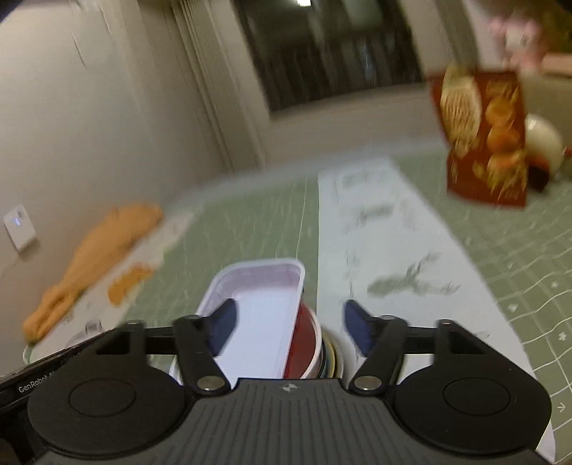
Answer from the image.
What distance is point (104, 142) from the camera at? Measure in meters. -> 1.198 meters
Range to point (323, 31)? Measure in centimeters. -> 177.1 centimeters
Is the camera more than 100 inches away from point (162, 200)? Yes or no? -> No
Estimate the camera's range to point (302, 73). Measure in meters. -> 2.007 meters
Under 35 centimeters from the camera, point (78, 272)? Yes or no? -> No
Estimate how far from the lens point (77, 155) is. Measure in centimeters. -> 101.8 centimeters
